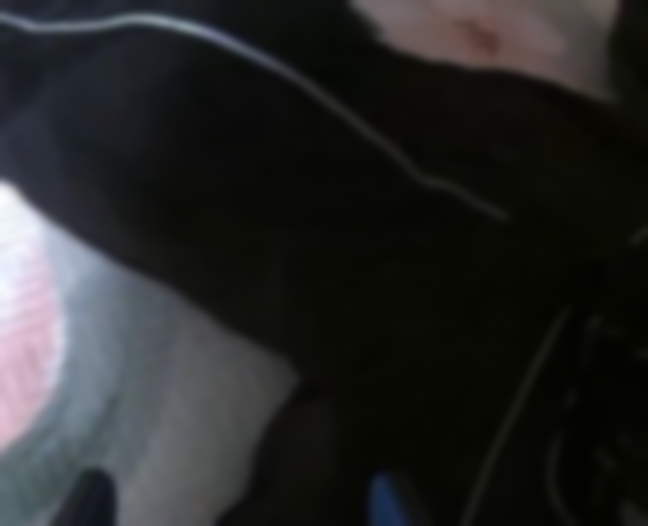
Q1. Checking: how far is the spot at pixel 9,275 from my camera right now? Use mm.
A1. Approx. 210 millimeters.

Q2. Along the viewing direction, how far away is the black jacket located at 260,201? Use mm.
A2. Approx. 231 millimeters.

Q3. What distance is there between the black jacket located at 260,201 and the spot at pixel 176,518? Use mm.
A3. Approx. 136 millimeters.

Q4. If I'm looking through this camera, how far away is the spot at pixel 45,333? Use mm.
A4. Approx. 201 millimeters.

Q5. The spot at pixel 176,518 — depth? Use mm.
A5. Approx. 179 millimeters.

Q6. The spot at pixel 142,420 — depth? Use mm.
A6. Approx. 194 millimeters.

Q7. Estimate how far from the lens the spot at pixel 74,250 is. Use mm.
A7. Approx. 223 millimeters.

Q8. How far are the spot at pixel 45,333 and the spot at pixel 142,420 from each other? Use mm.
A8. Approx. 57 millimeters.

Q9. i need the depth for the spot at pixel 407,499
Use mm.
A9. Approx. 100 millimeters.

